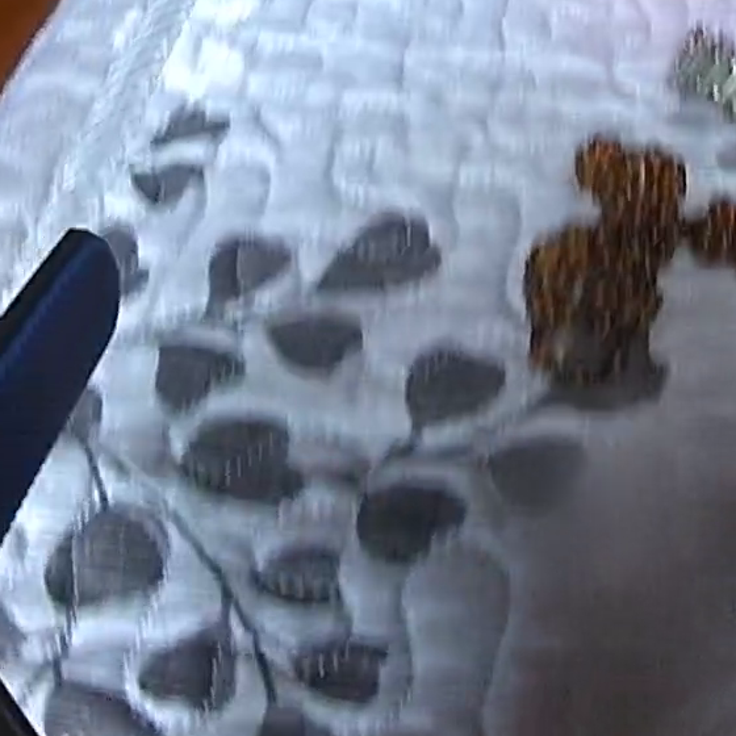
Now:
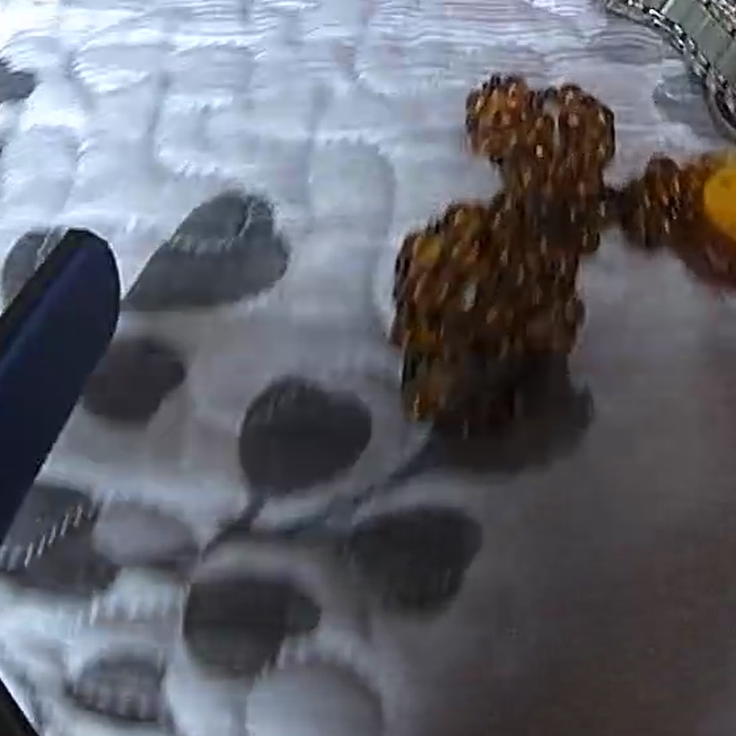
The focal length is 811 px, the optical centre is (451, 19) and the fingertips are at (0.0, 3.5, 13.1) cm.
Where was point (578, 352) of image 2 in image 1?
[658, 330]
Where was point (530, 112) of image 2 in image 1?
[622, 163]
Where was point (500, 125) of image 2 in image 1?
[600, 172]
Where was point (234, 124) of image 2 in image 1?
[395, 164]
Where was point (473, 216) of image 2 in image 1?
[582, 234]
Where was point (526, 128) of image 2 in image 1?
[620, 174]
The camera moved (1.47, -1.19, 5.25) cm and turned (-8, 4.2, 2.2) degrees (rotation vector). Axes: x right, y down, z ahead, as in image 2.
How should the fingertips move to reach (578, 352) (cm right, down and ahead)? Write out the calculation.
Match in image 1: (658, 330)
Lens distortion: large, but it mostly cancels out here
Corrected for the turn = (658, 330) rotated by (8, -4.2, -2.2) degrees = (598, 196)
Shift in y = 196 − 352 = -156 px
Pixels from centre = 196 − 19 = 177 px
Depth = (focal length × move down − pixels from centre × move ahead) / shift = (811 × (-1.19) − 177 × 5.25) / (-156) = (-965.09 − 929.25) / (-156) = -1894.34 / (-156) = 12.1 cm
Right of the camera ≈ 2.0 cm
Down from the camera ≈ 5.3 cm
From the fingertips = (right, down, depth) − fingertips = (2.0, 5.3, 12.1) − (0.0, 3.5, 13.1) = (2.0, 1.8, -1.0) cm
Between the fingers? maybe
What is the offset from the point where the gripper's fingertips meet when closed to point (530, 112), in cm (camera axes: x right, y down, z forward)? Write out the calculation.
Match in image 1: (622, 163)
Lens distortion: small
Corrected for the turn = (622, 163) rotated by (8, -4.2, -2.2) degrees = (562, 42)
Shift in y = 42 − 112 = -70 px
Pixels from centre = 42 − 19 = 23 px
Depth = (focal length × move down − pixels from centre × move ahead) / shift = (811 × (-1.19) − 23 × 5.25) / (-70) = (-965.09 − 120.75) / (-70) = -1085.84 / (-70) = 15.5 cm
Right of the camera = (x − centre x) × depth / focal length = (530 − 451) × 15.5 / 811 = 1.5 cm
Down from the camera = (y − centre y) × depth / focal length = (112 − 19) × 15.5 / 811 = 1.8 cm
From the fingertips = (right, down, depth) − fingertips = (1.5, 1.8, 15.5) − (0.0, 3.5, 13.1) = (1.5, -1.7, 2.4) cm
Between the fingers? no
